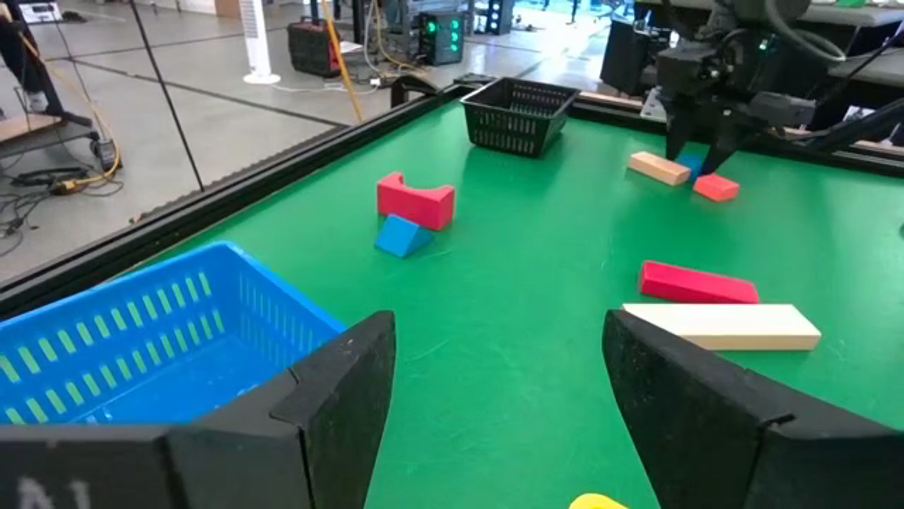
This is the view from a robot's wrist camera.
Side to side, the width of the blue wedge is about 3.5 centimeters.
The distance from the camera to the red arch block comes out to 37.6 centimeters.
